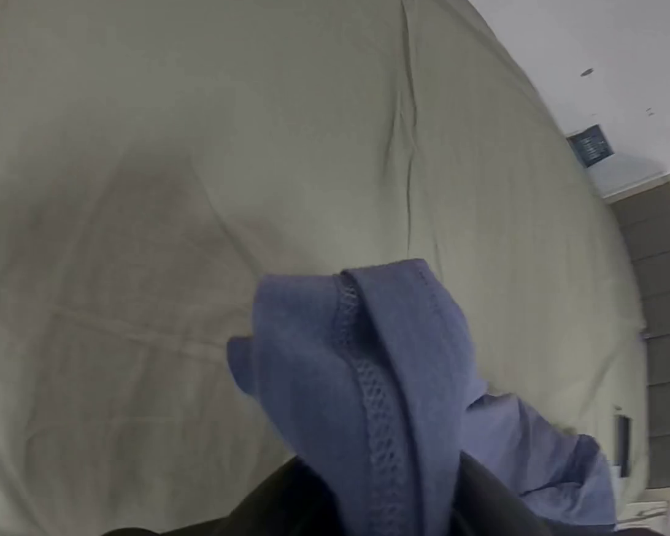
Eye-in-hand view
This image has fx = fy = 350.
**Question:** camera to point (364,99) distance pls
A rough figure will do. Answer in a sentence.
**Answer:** I'd estimate 29 centimetres.

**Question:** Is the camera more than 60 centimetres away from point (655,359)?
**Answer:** yes

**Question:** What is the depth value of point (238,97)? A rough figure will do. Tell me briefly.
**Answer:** 22 centimetres, roughly.

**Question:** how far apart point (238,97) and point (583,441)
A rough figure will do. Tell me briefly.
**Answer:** About 47 centimetres.

